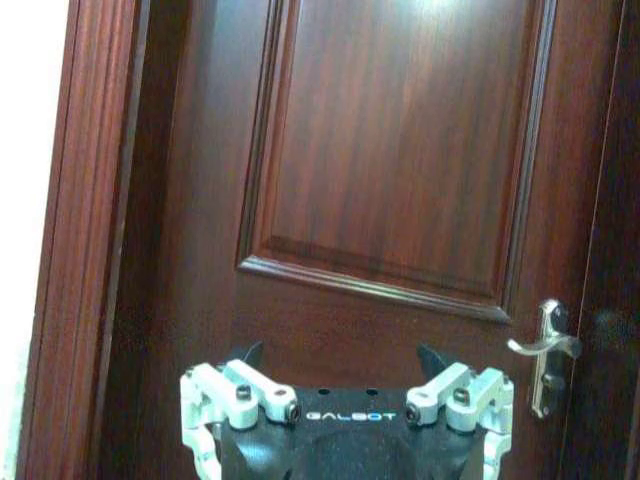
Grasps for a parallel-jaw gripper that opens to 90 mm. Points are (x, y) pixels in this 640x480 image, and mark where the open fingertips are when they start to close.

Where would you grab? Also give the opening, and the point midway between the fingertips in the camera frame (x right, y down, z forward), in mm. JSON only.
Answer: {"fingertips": [[519, 323], [525, 364]], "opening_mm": 50, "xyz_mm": [310, 119, 504]}

